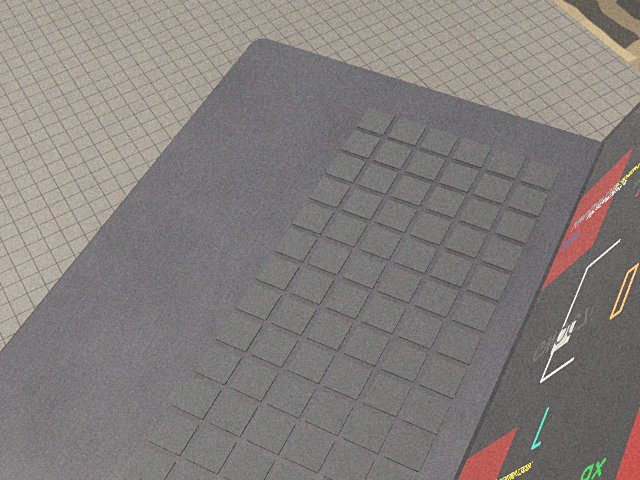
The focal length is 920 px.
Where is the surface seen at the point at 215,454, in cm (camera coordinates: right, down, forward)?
(-4.5, 9.2, 39.5)

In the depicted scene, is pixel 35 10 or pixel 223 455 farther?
pixel 35 10

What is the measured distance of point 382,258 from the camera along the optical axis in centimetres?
45.6

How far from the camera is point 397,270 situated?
0.45 meters

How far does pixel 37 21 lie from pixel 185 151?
0.17m

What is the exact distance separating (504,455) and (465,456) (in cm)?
5.4

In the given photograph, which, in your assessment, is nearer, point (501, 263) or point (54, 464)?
point (54, 464)

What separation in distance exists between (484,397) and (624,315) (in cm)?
11.8

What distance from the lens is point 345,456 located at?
0.39 meters

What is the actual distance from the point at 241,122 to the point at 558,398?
10.49 inches

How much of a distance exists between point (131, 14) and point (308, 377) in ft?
0.99

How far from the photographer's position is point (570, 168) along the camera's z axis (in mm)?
486

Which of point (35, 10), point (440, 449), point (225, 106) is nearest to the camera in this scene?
point (440, 449)

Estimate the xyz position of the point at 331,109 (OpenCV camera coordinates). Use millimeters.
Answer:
(6, -74, 521)

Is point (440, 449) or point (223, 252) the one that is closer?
point (440, 449)

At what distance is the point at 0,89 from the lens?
0.56 meters

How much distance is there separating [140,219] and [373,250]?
12.2 cm

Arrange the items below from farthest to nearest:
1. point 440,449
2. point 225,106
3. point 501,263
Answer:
point 225,106 > point 501,263 > point 440,449

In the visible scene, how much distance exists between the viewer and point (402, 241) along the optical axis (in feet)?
1.51

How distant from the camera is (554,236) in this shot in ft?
1.51

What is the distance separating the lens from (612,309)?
0.32 m

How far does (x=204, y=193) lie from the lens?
0.49 metres

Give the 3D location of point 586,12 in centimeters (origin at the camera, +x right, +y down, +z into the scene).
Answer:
(47.5, -40.5, 164.4)
